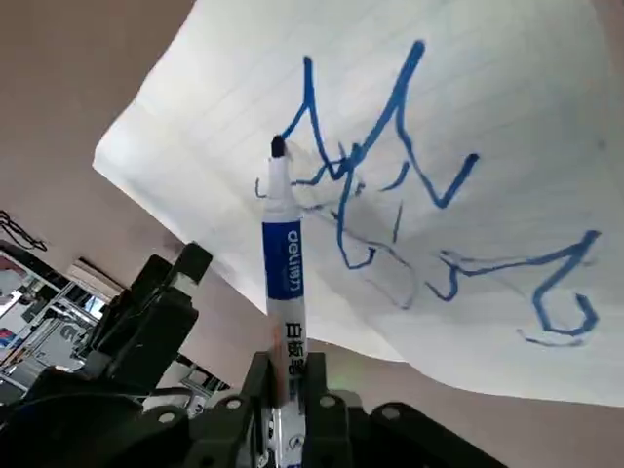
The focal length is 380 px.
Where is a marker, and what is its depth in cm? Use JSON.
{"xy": [283, 212], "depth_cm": 12.7}
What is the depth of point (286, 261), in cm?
12.9
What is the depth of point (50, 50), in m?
0.186
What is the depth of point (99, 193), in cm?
32.5
